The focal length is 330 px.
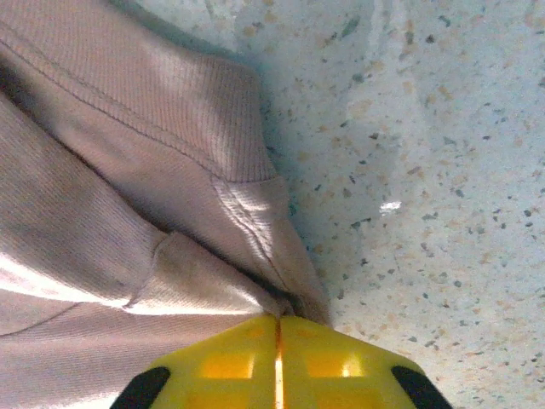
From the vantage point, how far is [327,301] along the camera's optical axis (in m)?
0.100

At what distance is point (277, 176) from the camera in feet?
0.266

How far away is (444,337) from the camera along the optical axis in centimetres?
10.3

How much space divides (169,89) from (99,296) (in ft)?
0.188

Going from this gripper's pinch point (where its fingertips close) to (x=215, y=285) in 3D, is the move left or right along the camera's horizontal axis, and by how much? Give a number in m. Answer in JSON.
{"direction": "left", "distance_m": 0.017}

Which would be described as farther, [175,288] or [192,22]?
[175,288]

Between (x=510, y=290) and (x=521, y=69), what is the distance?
60 mm

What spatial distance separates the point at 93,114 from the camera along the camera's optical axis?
0.262 ft

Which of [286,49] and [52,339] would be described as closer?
[286,49]

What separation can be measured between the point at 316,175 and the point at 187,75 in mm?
37

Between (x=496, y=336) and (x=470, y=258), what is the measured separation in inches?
1.26

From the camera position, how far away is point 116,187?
0.290 feet

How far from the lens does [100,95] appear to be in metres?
0.078

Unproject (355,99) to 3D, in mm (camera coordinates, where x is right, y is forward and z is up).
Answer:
(18, 75, 24)

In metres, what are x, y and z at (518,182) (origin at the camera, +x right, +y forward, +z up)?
(0.060, 0.081, 0.006)

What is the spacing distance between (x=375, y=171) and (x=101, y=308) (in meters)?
0.092

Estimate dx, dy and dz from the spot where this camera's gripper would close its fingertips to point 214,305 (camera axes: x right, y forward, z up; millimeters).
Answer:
(-18, 1, 7)

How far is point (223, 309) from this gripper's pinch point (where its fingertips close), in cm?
1.7

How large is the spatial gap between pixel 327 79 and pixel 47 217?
7.5cm

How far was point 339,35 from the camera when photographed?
0.227 feet

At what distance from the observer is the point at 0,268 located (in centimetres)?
8.4

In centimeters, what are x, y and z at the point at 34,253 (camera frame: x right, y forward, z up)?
(-5.9, 8.1, -1.1)

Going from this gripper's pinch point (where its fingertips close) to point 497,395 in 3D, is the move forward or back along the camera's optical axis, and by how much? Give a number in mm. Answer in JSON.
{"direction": "forward", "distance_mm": 20}

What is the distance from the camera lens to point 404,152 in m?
0.079
